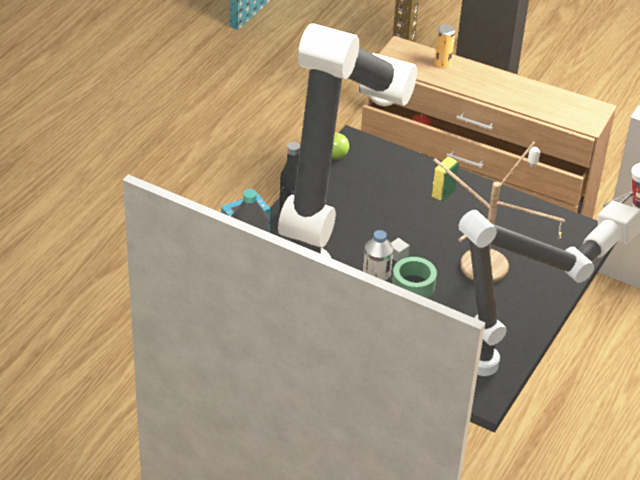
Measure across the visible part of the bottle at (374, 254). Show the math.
True span ~ 6.4 cm
Edges: (364, 254), (391, 256)
Span in pixels = sqrt((391 - 364)**2 + (256 - 254)**2) = 27 px
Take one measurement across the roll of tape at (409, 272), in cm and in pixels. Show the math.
True span ~ 10.6 cm
Edges: (394, 266), (435, 282)
Span in pixels = sqrt((435 - 394)**2 + (282 - 266)**2) = 44 px
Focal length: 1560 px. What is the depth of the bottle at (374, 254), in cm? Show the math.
Distance from the camera = focal length * true span / span in pixels = 1560 * 6.4 / 27 = 369.8 cm
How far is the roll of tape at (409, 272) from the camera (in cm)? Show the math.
Distance from the camera = focal length * true span / span in pixels = 1560 * 10.6 / 44 = 375.8 cm
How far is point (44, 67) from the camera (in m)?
5.777
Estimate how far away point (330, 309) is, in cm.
312.4
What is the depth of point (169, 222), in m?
3.220
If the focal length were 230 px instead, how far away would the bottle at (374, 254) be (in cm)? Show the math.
Distance from the camera = focal length * true span / span in pixels = 230 * 6.4 / 27 = 54.5 cm
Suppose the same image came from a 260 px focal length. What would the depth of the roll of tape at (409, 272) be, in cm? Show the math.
Distance from the camera = focal length * true span / span in pixels = 260 * 10.6 / 44 = 62.6 cm
